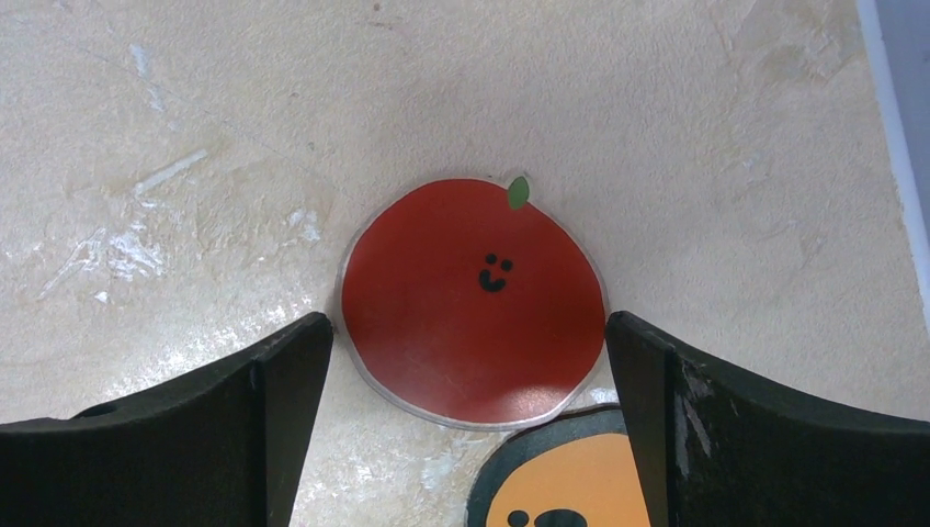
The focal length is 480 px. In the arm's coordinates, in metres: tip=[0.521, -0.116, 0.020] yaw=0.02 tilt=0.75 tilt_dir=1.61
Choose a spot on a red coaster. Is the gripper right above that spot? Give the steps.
Red coaster: at (476, 313)
Spot straight below the gripper: (468, 320)
Error right in the image ≈ 0.002 m
Error up in the image ≈ 0.003 m
Image right, in the arm's axes = (cos(yaw), sin(yaw)) = (cos(0.02), sin(0.02)) = (1.000, 0.020)
Image up, in the arm's axes = (-sin(yaw), cos(yaw)) = (-0.020, 1.000)
Move = error right × image right + error up × image up = 0.002 × (1.000, 0.020) + 0.003 × (-0.020, 1.000) = (0.002, 0.003) m
New position = tip + move = (0.521, -0.116) + (0.002, 0.003) = (0.523, -0.113) m
Distance to move = √(0.002² + 0.003²) = 0.004 m
Lined up (within 0.02 m)? 0.004 < 0.02, so yes
